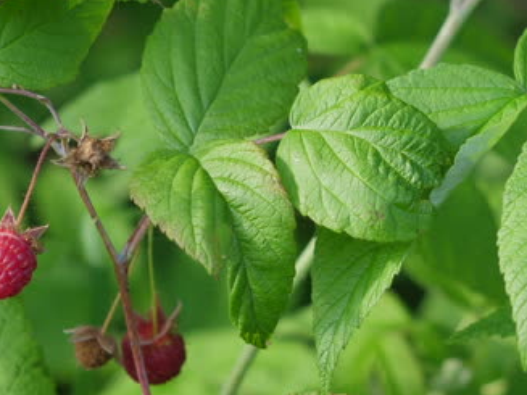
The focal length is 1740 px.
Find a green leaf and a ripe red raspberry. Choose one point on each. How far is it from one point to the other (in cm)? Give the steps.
Green leaf: pixel (228, 224), depth ≈ 37.9 cm
Ripe red raspberry: pixel (4, 258), depth ≈ 38.8 cm
Gap across the image ≈ 5.0 cm
Depth gap = 38.8 − 37.9 = 0.9 cm
Total distance = √(gap across the image² + depth gap²) = √(5.0² + 0.9²) = 5.1 cm
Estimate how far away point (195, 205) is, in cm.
37.4
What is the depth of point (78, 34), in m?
0.413
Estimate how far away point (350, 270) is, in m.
0.380
